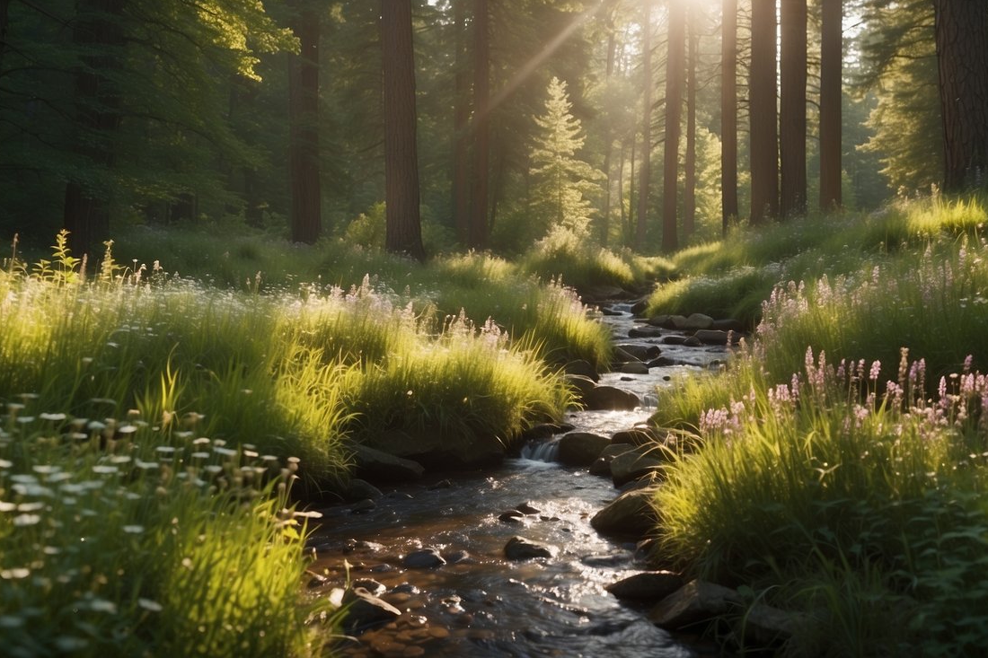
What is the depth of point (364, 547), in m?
4.844
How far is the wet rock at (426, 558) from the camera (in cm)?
465.2
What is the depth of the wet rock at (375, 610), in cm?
384.8
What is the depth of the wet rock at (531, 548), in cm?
480.5
